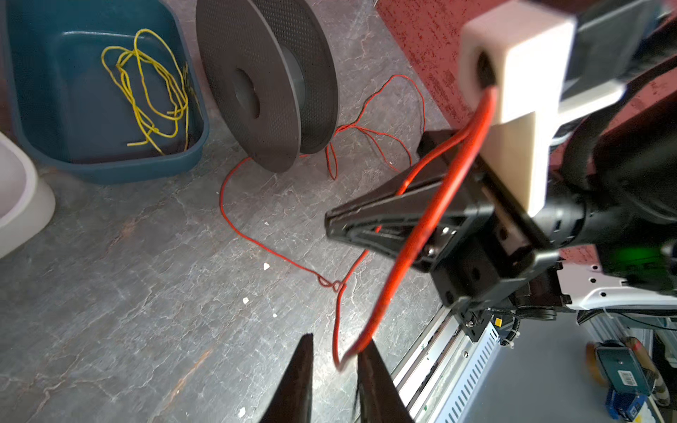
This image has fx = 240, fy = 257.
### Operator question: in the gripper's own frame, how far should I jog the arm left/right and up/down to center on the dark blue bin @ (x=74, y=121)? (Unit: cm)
The in-plane displacement from the gripper axis to the dark blue bin @ (x=74, y=121) amounts to 32.1 centimetres to the left and 4.8 centimetres up.

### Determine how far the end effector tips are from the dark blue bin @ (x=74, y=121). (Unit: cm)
The gap from the gripper tips to the dark blue bin @ (x=74, y=121) is around 41.1 centimetres.

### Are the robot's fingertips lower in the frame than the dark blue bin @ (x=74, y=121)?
Yes.

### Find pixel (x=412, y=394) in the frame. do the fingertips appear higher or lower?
In the frame, the fingertips appear higher than pixel (x=412, y=394).

